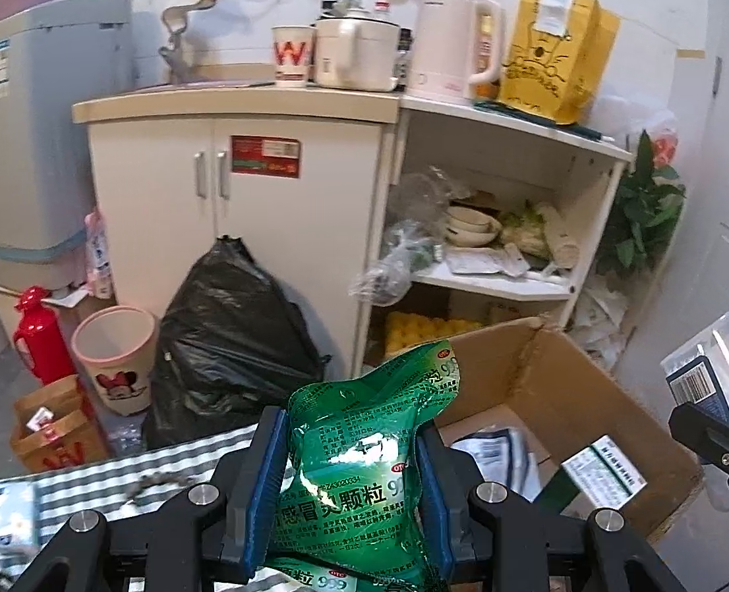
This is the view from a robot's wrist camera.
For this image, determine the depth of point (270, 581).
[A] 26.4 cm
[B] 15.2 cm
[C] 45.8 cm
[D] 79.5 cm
A

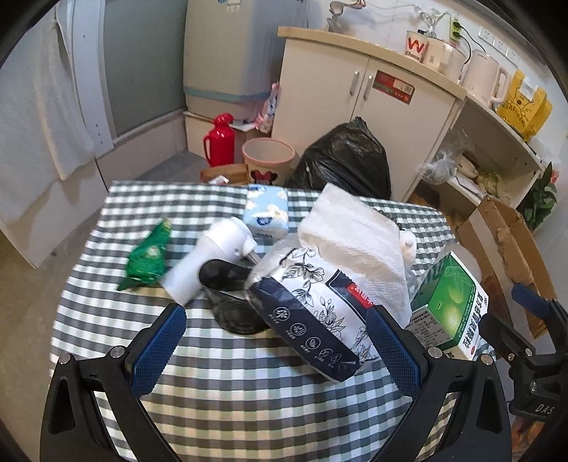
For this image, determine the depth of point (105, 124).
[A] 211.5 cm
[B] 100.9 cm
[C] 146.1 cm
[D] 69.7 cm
D

